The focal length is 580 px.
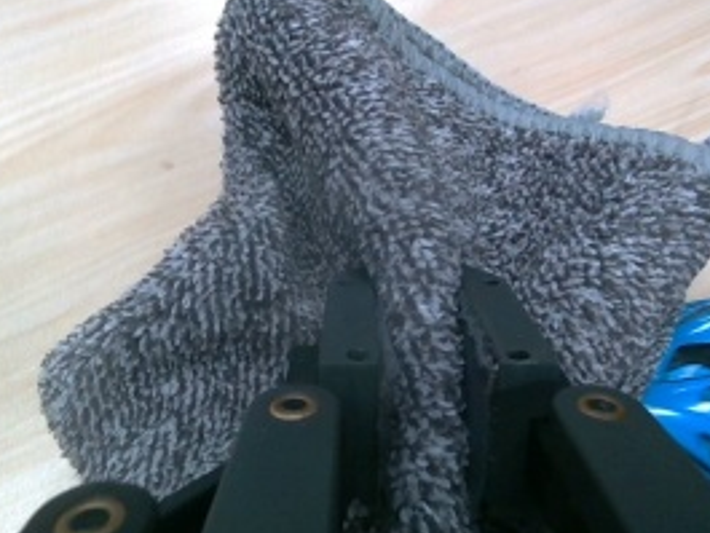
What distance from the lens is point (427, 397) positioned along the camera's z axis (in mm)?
81

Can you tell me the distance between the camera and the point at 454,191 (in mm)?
106

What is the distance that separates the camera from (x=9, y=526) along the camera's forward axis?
0.479 feet

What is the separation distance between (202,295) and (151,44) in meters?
0.153

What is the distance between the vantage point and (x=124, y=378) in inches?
3.94

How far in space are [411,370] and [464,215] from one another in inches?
1.34

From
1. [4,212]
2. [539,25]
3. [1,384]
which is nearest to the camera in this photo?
[1,384]

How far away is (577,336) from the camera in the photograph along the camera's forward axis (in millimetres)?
95

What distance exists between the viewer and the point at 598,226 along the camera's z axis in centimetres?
10.2

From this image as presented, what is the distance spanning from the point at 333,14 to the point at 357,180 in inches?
2.28

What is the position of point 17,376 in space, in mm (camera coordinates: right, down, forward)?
(-95, 31, 162)

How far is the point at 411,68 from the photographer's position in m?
0.134

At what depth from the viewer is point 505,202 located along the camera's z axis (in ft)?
0.350

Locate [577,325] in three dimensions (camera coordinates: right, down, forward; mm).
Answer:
(37, 10, 95)

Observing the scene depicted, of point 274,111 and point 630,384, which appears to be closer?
point 630,384

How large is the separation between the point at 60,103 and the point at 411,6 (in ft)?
0.434

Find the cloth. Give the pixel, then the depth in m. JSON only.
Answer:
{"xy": [432, 226], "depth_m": 0.093}
